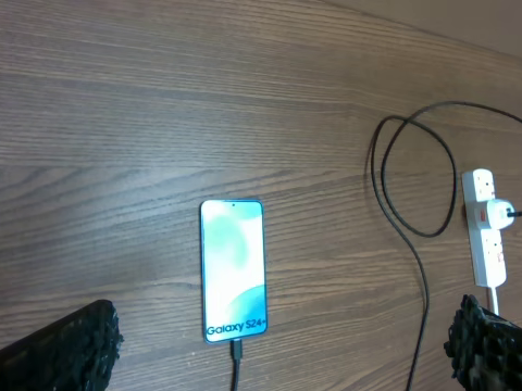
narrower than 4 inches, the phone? yes
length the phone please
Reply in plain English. It comes to about 6 inches.
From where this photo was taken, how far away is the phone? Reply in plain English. 16 inches, roughly.
